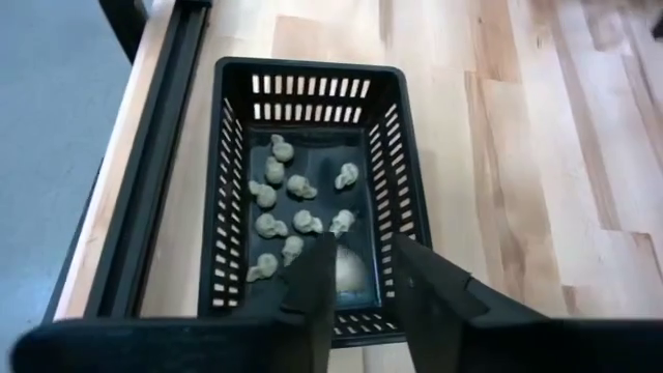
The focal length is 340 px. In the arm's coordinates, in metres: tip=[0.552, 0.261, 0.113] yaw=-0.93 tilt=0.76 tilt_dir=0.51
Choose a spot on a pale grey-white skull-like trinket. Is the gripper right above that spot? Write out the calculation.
Pale grey-white skull-like trinket: pixel (349, 271)
Going straight down, the gripper lands at: (331, 288)
Offset right in the image: about 0.011 m
Offset up in the image: about 0.010 m
Image right, in the arm's axes = (cos(yaw), sin(yaw)) = (cos(-0.93), sin(-0.93)) = (0.598, -0.802)
Image up, in the arm's axes = (-sin(yaw), cos(yaw)) = (0.802, 0.598)
Move = offset right * image right + offset up * image up = 0.011 * (0.598, -0.802) + 0.010 * (0.802, 0.598) = (0.015, -0.003) m
Target = tip + move = (0.552, 0.261) + (0.015, -0.003) = (0.567, 0.258) m
Distance to move = sqrt(0.015^2 + (-0.003)^2) = 0.015 m
Lined up (within 0.02 m)? 0.015 < 0.02, so yes
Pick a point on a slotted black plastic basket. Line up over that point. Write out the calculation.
Slotted black plastic basket: pixel (233, 165)
Going straight down, the gripper lands at: (331, 288)
Offset right in the image: about -0.062 m
Offset up in the image: about 0.066 m
Image right, in the arm's axes = (cos(yaw), sin(yaw)) = (cos(-0.93), sin(-0.93)) = (0.598, -0.802)
Image up, in the arm's axes = (-sin(yaw), cos(yaw)) = (0.802, 0.598)
Move = offset right * image right + offset up * image up = -0.062 * (0.598, -0.802) + 0.066 * (0.802, 0.598) = (0.016, 0.089) m
Target = tip + move = (0.552, 0.261) + (0.016, 0.089) = (0.568, 0.350) m
Distance to move = sqrt(0.016^2 + 0.089^2) = 0.090 m
Lined up before moving (within 0.02 m)? 0.090 >= 0.02, so no
